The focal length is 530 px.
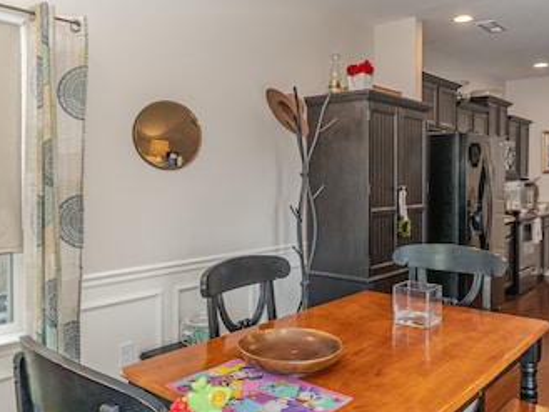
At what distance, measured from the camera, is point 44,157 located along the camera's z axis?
230cm

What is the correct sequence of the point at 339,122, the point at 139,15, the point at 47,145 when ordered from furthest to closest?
the point at 339,122
the point at 139,15
the point at 47,145

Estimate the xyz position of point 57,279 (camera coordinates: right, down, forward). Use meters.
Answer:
(-0.95, 0.32, 2.34)

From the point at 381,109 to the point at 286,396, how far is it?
2572mm

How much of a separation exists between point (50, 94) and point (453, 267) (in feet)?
6.57

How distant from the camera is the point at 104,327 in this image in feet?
8.87

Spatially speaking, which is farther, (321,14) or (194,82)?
(321,14)

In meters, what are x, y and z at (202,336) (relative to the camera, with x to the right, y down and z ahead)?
(-0.39, 0.70, 2.91)

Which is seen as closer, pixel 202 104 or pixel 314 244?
pixel 202 104

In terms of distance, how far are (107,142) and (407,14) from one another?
2690 mm

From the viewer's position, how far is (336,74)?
3.75m

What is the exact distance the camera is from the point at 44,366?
3.42 feet

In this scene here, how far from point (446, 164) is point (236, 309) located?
2.46m

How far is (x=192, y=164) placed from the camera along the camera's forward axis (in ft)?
10.2

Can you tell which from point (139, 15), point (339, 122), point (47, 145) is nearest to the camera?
point (47, 145)

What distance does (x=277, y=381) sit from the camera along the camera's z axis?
1.54 meters

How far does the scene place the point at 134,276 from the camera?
110 inches

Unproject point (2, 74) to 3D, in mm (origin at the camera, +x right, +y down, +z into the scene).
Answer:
(-1186, -577, 2288)

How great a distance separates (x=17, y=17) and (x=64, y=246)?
40.3 inches

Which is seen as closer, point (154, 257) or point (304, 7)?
point (154, 257)

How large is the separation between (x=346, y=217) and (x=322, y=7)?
1.62m

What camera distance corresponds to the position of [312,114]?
378 cm

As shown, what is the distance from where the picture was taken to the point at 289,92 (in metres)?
3.74
